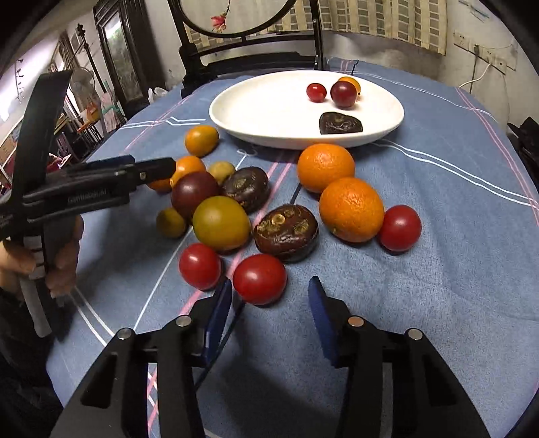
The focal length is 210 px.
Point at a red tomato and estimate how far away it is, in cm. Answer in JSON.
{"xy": [259, 279], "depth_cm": 10.9}
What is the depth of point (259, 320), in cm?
11.7
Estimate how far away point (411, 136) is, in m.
0.196
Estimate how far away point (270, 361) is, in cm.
10.2
